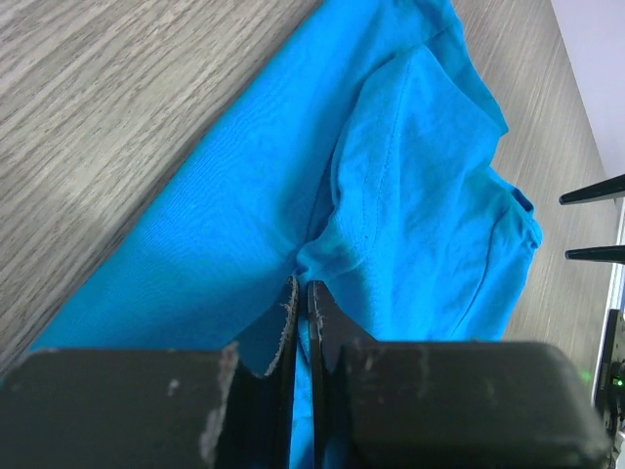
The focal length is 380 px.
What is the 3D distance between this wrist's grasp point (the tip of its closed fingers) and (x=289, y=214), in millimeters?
28

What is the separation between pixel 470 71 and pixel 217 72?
0.439 ft

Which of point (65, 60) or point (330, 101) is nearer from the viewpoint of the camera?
point (65, 60)

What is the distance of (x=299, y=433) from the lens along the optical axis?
0.16 m

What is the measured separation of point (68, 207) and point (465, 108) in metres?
0.17

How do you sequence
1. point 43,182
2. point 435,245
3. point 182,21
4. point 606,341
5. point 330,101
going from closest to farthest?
point 43,182, point 182,21, point 330,101, point 435,245, point 606,341

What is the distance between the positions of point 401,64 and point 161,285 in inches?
5.44

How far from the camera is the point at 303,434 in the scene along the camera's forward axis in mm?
159

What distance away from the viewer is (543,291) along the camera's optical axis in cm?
35.5

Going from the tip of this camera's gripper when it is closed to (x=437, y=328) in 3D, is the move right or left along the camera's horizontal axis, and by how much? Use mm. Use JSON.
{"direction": "right", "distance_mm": 73}

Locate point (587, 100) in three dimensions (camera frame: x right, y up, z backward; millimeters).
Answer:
(332, 166, -460)

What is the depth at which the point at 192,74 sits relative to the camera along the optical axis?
0.14 m

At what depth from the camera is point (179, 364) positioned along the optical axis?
3.3 cm

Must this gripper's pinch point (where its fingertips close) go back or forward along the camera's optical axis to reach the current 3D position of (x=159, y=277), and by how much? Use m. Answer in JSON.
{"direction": "back", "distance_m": 0.027}

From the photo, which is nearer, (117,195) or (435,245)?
(117,195)

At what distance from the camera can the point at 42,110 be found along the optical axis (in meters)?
0.11

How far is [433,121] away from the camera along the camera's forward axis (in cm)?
18.1

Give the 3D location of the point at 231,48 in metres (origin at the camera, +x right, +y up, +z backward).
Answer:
(-0.032, 0.073, -0.149)

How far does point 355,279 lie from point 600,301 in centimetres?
48.1

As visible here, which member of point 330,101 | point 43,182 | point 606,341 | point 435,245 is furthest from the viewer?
point 606,341

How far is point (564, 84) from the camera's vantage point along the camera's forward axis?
1.350ft

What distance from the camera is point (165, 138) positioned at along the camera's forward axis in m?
0.13

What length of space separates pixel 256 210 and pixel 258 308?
3.7 centimetres

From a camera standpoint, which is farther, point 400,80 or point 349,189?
point 400,80

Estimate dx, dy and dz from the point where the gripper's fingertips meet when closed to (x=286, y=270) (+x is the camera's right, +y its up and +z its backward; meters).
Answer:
(-0.007, 0.005, -0.003)

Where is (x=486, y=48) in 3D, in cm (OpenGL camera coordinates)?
(13.3, 14.5, -29.2)

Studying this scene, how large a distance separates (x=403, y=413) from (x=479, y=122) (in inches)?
7.39
